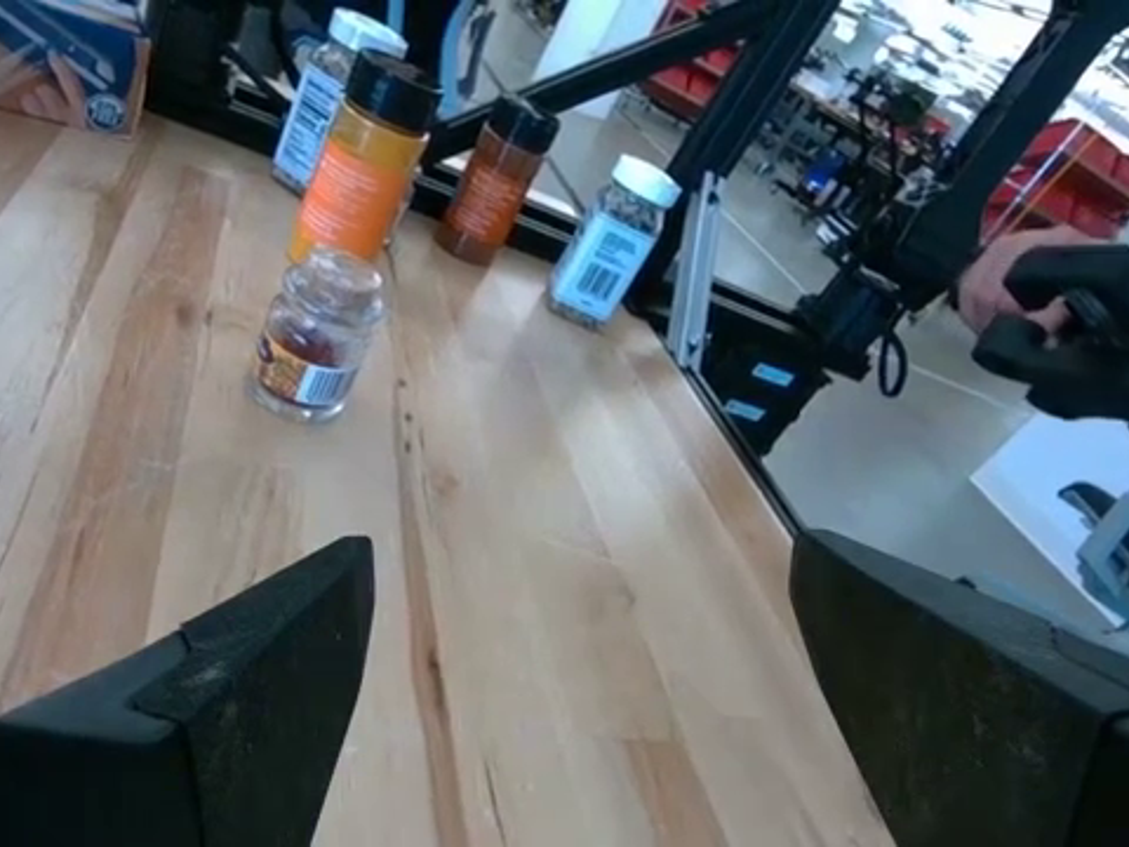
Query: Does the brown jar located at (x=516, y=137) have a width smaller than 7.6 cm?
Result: yes
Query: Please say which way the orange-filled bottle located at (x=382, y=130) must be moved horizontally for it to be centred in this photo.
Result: right
